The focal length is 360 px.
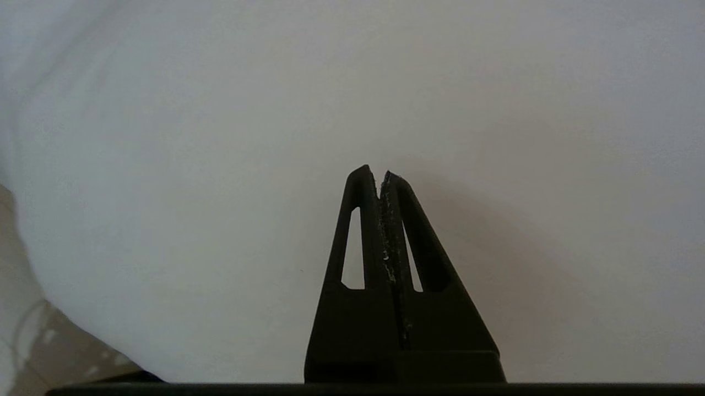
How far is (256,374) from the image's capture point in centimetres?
20.2
